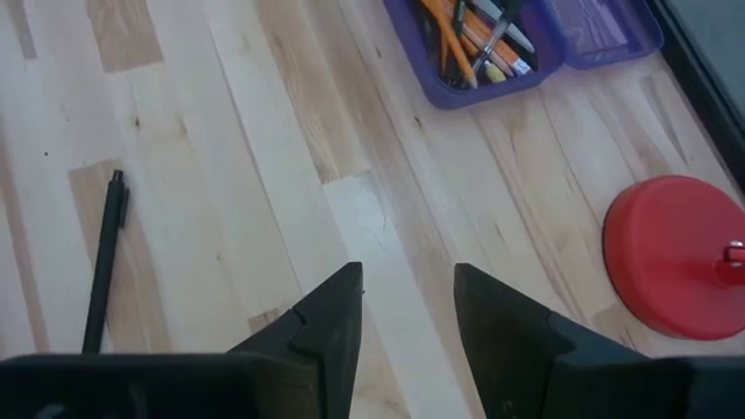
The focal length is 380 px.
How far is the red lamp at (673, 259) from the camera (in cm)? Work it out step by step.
True size ≈ 14.3 cm
Endpoints: (673, 176), (673, 336)
Apparent size = 336 - 176 = 160 px
Distance = focal length · true size / apparent size = 380 · 14.3 / 160 = 34.0 cm
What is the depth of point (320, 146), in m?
0.320
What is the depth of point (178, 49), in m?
0.320
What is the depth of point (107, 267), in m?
0.267
